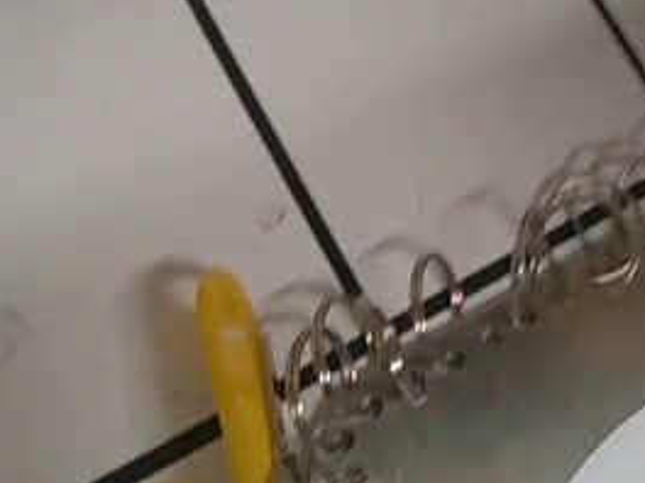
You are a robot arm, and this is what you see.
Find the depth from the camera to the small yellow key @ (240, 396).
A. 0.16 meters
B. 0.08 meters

A.

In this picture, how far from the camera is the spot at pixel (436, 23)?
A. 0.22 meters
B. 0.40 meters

A.

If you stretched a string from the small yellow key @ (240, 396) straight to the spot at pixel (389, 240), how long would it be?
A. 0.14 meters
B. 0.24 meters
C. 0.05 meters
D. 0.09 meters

C.

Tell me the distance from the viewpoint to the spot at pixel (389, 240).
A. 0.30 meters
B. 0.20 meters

B.

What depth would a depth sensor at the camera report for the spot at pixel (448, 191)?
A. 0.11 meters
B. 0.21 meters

B.

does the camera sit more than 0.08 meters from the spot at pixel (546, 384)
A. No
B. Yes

B.

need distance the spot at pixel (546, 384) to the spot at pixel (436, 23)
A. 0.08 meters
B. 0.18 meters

A.

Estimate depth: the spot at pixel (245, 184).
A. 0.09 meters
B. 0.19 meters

B.

